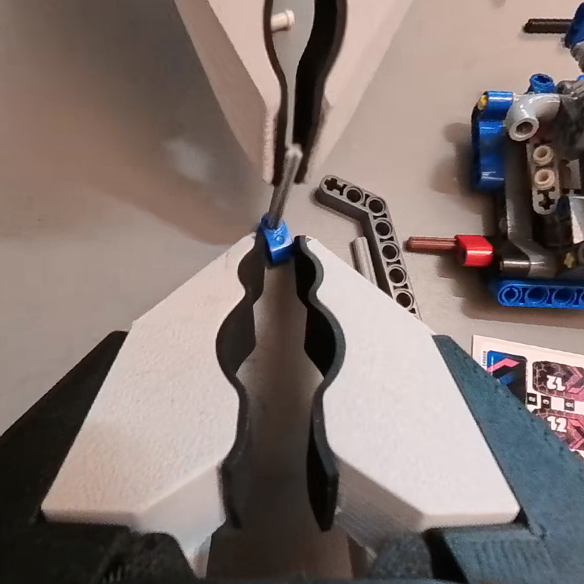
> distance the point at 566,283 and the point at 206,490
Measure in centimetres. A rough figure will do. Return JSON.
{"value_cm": 13}
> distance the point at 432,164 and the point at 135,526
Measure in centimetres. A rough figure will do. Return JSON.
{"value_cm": 15}
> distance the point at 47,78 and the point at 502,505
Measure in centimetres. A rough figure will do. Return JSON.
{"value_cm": 18}
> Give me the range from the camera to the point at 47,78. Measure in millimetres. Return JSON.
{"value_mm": 158}
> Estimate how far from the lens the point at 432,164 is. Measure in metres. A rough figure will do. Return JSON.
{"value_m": 0.17}
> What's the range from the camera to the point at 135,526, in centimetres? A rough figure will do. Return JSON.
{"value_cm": 6}
